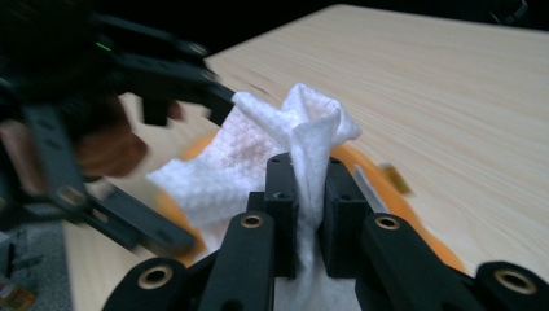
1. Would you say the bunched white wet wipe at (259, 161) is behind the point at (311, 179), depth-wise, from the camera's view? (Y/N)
Y
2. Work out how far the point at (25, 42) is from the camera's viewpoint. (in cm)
12.0 centimeters
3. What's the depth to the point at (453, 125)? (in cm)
27.1 centimeters
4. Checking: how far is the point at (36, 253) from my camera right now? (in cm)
112.5 centimeters
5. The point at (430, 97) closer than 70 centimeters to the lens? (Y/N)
Y
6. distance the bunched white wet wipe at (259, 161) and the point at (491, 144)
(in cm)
23.6 centimeters
